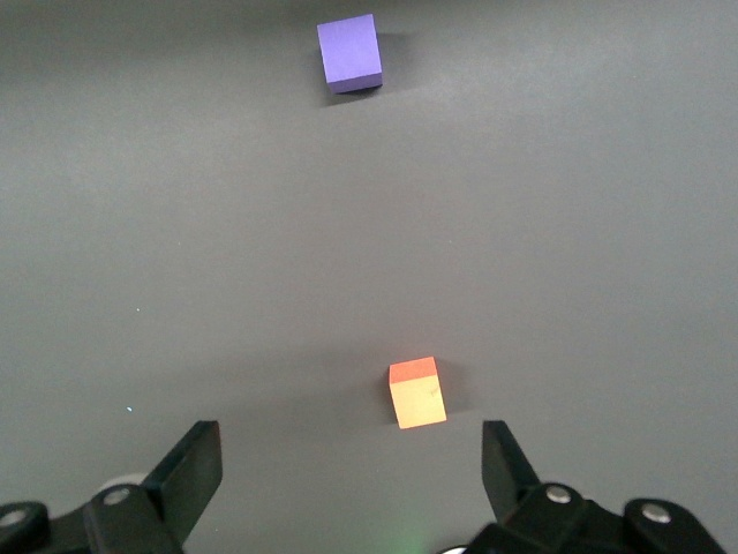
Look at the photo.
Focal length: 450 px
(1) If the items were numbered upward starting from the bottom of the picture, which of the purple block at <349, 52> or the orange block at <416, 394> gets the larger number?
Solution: the purple block
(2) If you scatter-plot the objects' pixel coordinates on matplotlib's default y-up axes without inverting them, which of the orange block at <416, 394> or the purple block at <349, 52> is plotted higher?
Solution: the orange block
